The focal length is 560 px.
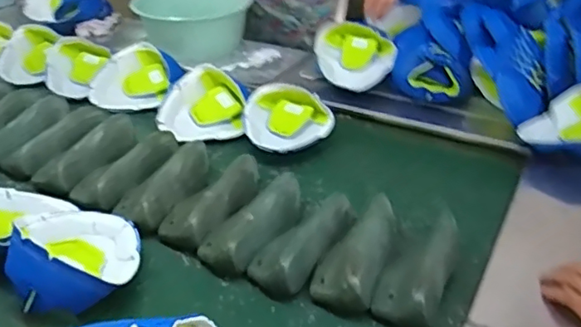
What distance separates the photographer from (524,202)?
0.94m

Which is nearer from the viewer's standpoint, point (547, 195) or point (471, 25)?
point (547, 195)

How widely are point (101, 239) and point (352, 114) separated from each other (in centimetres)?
62.5

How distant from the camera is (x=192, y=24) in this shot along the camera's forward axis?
1443mm

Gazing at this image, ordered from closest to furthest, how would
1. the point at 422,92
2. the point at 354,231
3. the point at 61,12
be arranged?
the point at 354,231 → the point at 422,92 → the point at 61,12

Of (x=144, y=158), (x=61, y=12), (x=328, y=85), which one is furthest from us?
(x=61, y=12)

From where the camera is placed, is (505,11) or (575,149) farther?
(505,11)

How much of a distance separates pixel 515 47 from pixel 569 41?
0.12m

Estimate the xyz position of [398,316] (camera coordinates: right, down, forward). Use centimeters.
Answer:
(13.8, 19.5, 71.3)

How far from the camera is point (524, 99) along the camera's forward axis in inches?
43.90

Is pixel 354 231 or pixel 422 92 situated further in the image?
pixel 422 92

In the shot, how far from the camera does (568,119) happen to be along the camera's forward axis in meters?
1.07

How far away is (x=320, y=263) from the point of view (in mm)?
804

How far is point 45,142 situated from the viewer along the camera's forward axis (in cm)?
103.6

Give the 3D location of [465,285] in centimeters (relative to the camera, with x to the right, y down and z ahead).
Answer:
(24.2, 16.8, 77.3)

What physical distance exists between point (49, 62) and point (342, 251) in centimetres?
97.0

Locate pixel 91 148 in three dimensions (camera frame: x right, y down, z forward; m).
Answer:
(-0.368, -0.027, 1.036)

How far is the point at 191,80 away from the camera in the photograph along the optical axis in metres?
1.20

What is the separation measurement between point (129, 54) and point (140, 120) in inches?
8.36

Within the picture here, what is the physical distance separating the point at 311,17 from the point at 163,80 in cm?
50.4

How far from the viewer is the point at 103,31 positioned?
1.69 m

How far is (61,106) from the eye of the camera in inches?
45.65

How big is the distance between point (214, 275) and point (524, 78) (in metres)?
0.74
